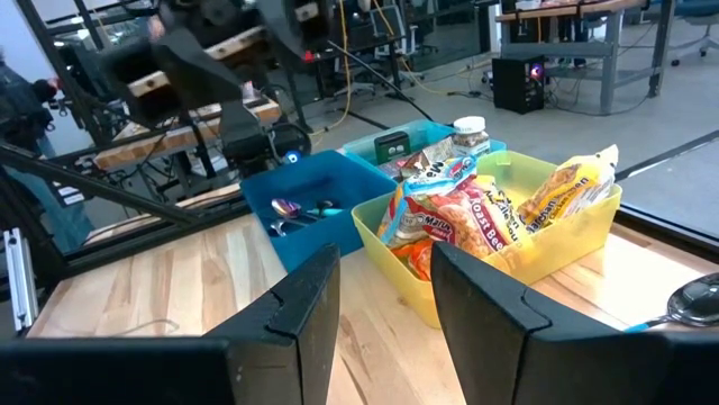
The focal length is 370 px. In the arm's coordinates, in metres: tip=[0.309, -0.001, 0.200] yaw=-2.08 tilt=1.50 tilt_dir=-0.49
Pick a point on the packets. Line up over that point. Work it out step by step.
Packets: pixel (472, 208)
Spot straight below the gripper: below the image
Gap right in the image ≈ 0.071 m
Gap up in the image ≈ 0.216 m
Image right, in the arm's axes = (cos(yaw), sin(yaw)) = (cos(-2.08), sin(-2.08)) = (-0.487, -0.873)
Image up, in the arm's axes = (-sin(yaw), cos(yaw)) = (0.873, -0.487)
Move = gap right · image right + gap up · image up = 0.071 · (-0.487, -0.873) + 0.216 · (0.873, -0.487) = (0.154, -0.167) m
New position = tip + move = (0.309, -0.001) + (0.154, -0.167) = (0.463, -0.168) m
Distance to move = √(0.154² + (-0.167)²) = 0.227 m
Lined up already (within 0.02 m)? 0.227 ≥ 0.02, so no
